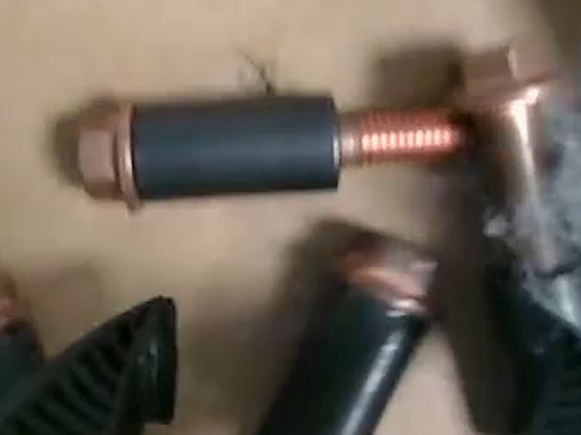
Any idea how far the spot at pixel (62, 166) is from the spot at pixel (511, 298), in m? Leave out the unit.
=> 0.088
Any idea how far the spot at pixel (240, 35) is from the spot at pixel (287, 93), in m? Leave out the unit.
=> 0.015
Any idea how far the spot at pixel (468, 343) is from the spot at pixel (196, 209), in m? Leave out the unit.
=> 0.058
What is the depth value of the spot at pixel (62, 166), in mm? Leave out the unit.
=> 152
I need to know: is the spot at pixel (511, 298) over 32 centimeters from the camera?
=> no
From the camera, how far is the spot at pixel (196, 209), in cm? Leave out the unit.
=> 15.2
